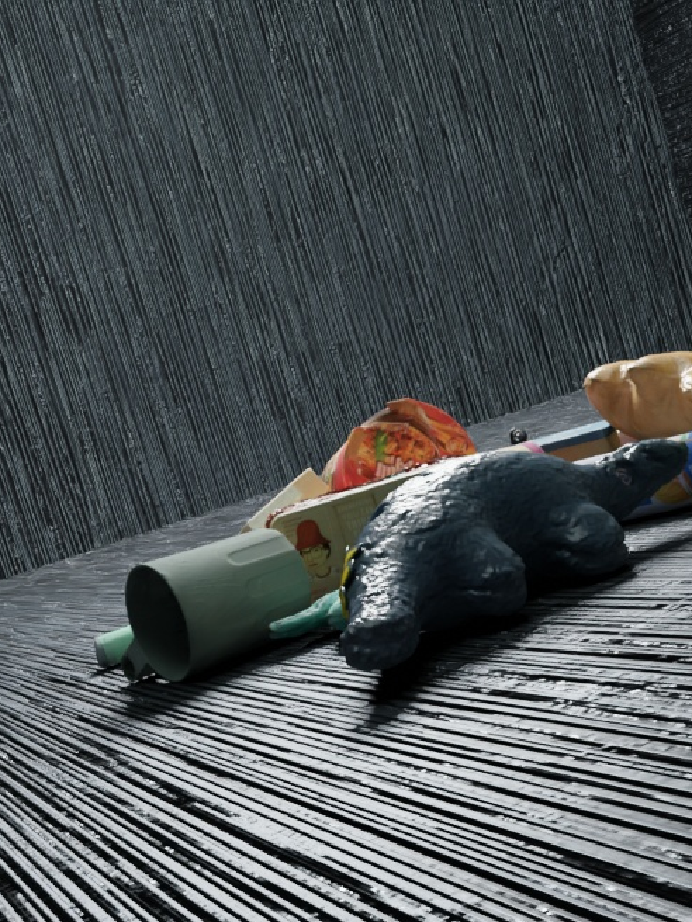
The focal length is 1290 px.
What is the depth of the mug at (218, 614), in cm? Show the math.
Edge pixels: (131, 630), (309, 574)
Actual span: about 13.2 cm
Span in the image = sqrt((309 - 131)^2 + (630 - 574)^2) = 187 px
Distance = focal length * actual span / span in the image = 1290 * 13.2 / 187 = 91.1 cm
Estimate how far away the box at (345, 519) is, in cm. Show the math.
Edge pixels: (294, 547), (426, 467)
Actual span: about 11.8 cm
Span in the image = sqrt((426 - 294)^2 + (547 - 467)^2) = 154 px
Distance = focal length * actual span / span in the image = 1290 * 11.8 / 154 = 98.8 cm
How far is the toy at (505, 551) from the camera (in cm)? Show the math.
Edge pixels: (341, 596), (686, 448)
Actual span: about 23.2 cm
Span in the image = sqrt((686 - 341)^2 + (596 - 448)^2) = 375 px
Distance = focal length * actual span / span in the image = 1290 * 23.2 / 375 = 79.8 cm
